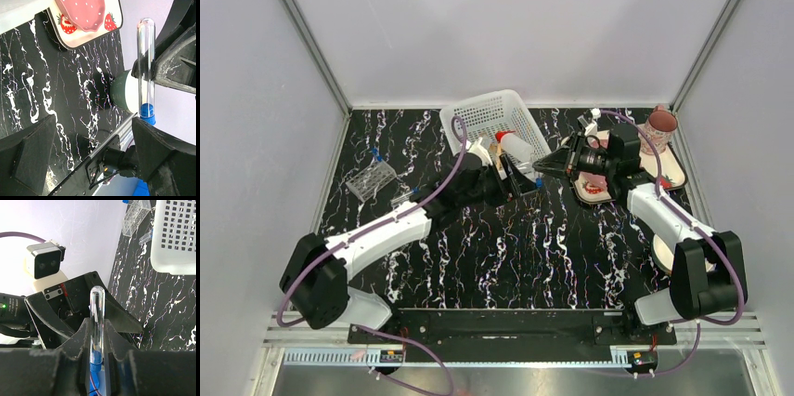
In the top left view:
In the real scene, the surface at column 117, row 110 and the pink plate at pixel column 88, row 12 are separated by 14 in, point to point.
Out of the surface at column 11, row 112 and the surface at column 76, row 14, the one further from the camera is the surface at column 76, row 14.
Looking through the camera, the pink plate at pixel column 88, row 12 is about 17 in away.
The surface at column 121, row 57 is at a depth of 25 in.
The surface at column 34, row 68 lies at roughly 13 in from the camera.
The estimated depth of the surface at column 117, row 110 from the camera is 24 in.
